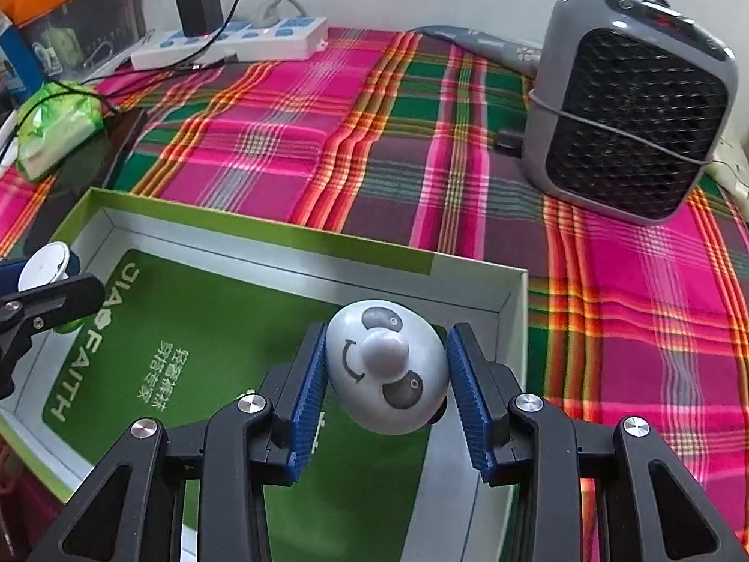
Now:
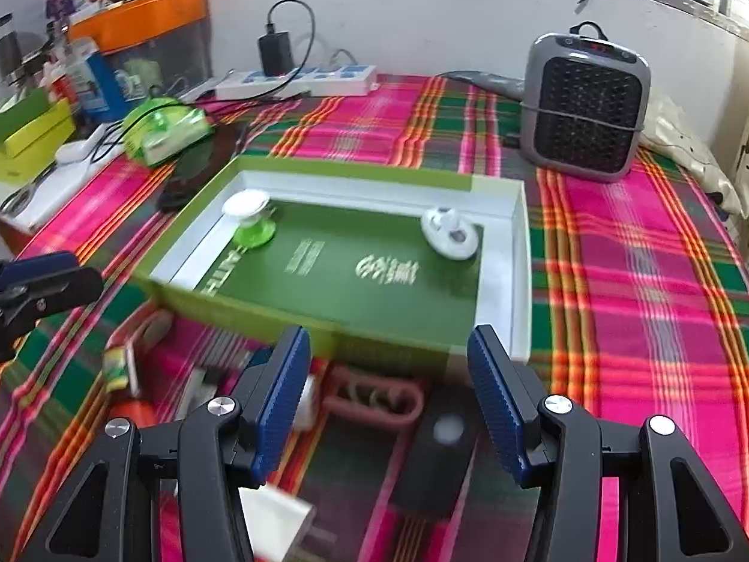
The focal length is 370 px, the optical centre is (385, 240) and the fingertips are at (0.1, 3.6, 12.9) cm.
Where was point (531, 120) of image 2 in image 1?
[546, 127]
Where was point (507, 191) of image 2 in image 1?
[492, 278]
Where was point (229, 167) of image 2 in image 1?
[84, 202]
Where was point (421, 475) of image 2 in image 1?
out of view
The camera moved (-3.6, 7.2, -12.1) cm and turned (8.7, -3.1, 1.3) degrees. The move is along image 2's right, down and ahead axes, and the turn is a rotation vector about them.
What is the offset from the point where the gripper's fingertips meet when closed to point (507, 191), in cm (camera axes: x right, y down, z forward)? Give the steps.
Match in image 1: (492, 278)
Lens distortion: small
Corrected for the turn = (492, 278) rotated by (-8.7, 3.1, -1.3) degrees = (519, 335)
Disparity in y = 335 − 191 = 144 px
Pixels from centre = 335 − 240 = 95 px
Depth = (focal length × move down − pixels from centre × move ahead) / disparity = (370 × 7.2 − 95 × (-12.1)) / 144 = (2664 − (-1149.5)) / 144 = 3813.5 / 144 = 26.5 cm
Right of the camera ≈ 9.1 cm
Down from the camera ≈ -3.7 cm
From the fingertips = (right, down, depth) − fingertips = (9.1, -3.7, 26.5) − (0.1, 3.6, 12.9) = (9.0, -7.3, 13.6) cm
Is that point where the fingertips would close? no
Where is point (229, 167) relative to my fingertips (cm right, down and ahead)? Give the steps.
Match in image 1: (84, 202)
Lens distortion: too large to triangulate
Depth by eye ≈ 29.1 cm
Right of the camera ≈ -13.3 cm
Down from the camera ≈ -6.2 cm
From the fingertips = (right, down, depth) − fingertips = (-13.3, -6.2, 29.1) − (0.1, 3.6, 12.9) = (-13.4, -9.8, 16.2) cm
Is that point where the fingertips would close? no
